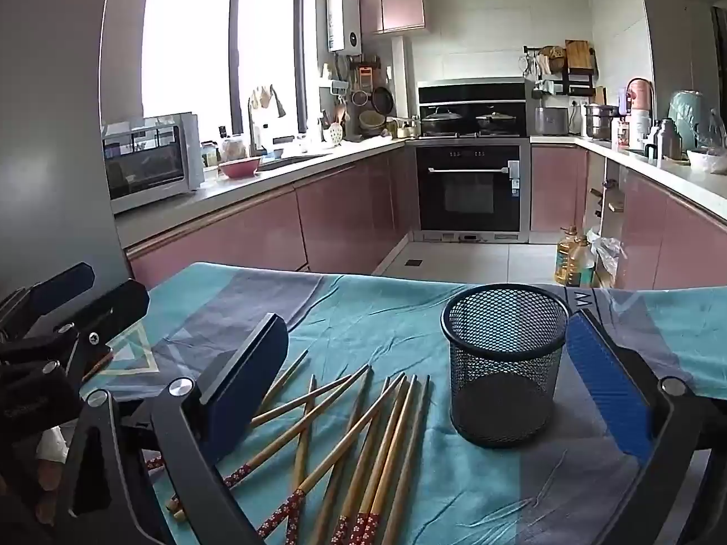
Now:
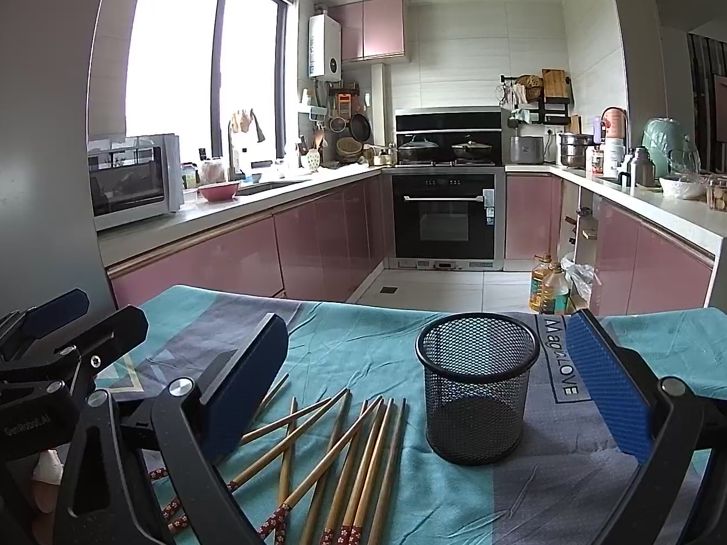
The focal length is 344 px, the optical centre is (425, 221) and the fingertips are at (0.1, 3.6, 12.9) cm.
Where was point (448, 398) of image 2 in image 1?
[474, 375]
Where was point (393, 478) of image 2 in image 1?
[415, 462]
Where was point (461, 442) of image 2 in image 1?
[486, 423]
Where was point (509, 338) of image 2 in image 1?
[539, 311]
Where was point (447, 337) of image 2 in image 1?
[474, 310]
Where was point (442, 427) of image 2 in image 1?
[467, 407]
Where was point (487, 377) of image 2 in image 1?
[516, 353]
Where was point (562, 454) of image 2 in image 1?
[593, 436]
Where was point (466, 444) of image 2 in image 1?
[492, 425]
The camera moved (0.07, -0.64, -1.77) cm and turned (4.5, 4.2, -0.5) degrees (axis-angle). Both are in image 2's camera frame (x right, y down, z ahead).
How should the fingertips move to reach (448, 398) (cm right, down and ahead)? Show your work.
In image 1: (474, 375)
Lens distortion: too large to triangulate
Depth ≈ 20.6 cm
Right of the camera ≈ 1.5 cm
Down from the camera ≈ 11.7 cm
Offset = (right, down, depth) − fingertips = (1.5, 11.7, 20.6) − (0.1, 3.6, 12.9) = (1.4, 8.1, 7.7) cm
Would closing now pinch that exact spot? no
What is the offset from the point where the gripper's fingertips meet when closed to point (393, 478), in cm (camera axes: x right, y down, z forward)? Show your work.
In image 1: (415, 462)
Lens distortion: too large to triangulate
Depth ≈ 20.1 cm
Right of the camera ≈ -2.3 cm
Down from the camera ≈ 19.1 cm
Offset = (right, down, depth) − fingertips = (-2.3, 19.1, 20.1) − (0.1, 3.6, 12.9) = (-2.4, 15.5, 7.2) cm
Would closing now pinch that exact spot? no
